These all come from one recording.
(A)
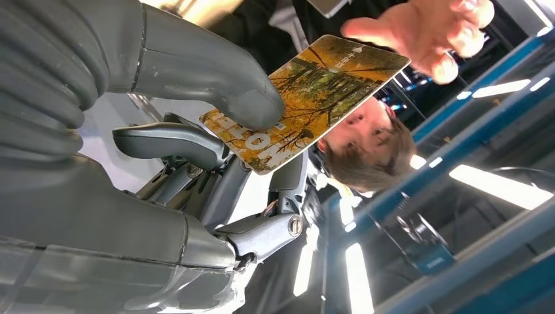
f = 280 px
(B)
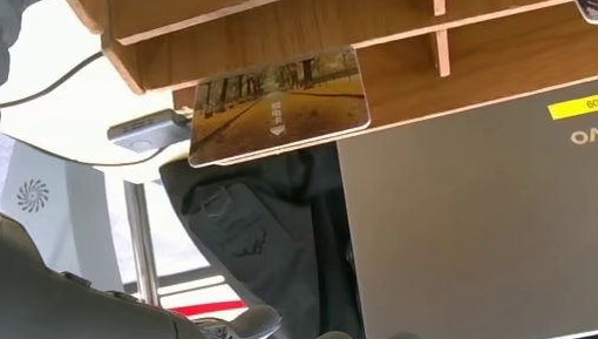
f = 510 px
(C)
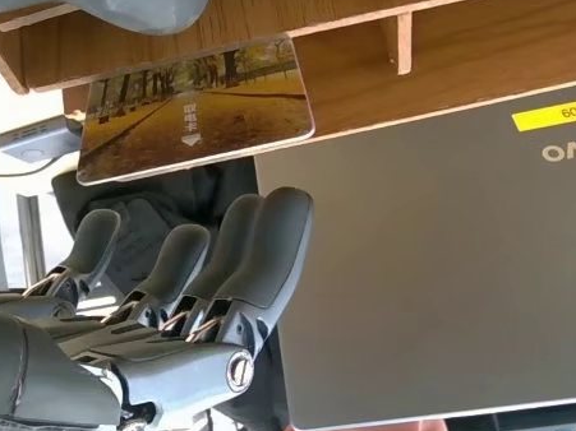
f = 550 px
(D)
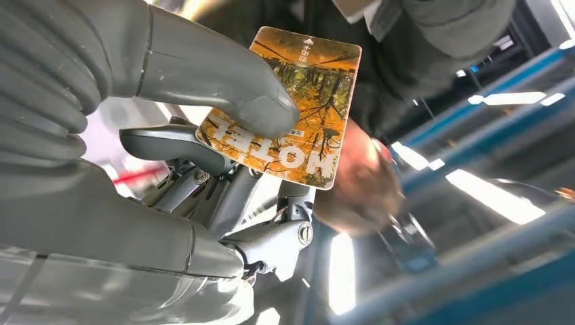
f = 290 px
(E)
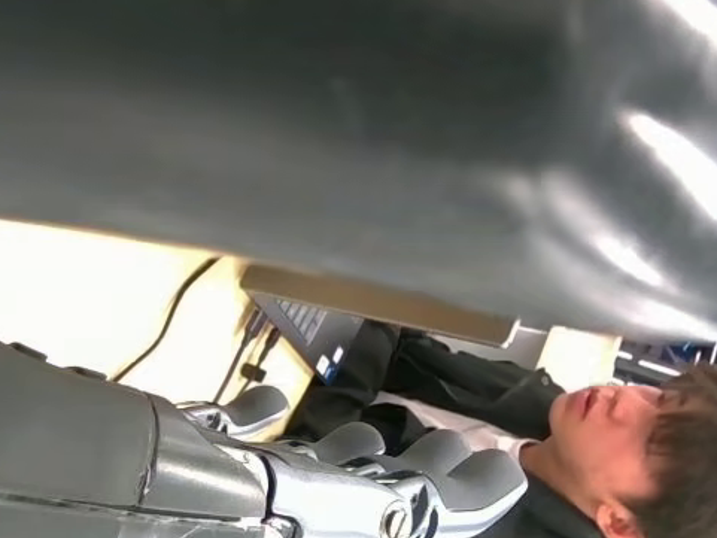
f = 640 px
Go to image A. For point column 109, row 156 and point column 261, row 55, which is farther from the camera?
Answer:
Point column 109, row 156
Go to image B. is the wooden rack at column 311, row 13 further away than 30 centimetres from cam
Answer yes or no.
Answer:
No
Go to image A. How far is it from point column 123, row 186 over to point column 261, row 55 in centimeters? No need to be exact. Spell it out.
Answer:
One hundred fourteen centimetres
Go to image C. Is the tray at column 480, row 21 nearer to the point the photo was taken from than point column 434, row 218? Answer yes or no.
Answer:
Yes
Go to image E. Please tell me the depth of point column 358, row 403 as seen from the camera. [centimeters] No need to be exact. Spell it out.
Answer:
Sixty-nine centimetres
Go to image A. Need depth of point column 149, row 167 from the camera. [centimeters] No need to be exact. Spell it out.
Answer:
One hundred forty centimetres
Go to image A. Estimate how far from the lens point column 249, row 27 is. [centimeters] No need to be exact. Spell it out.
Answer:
Sixty-two centimetres
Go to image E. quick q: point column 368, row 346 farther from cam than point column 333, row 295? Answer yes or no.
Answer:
Yes
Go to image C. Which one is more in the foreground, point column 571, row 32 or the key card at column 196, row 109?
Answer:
The key card at column 196, row 109
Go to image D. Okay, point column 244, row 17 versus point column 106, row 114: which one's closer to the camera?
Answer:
Point column 244, row 17
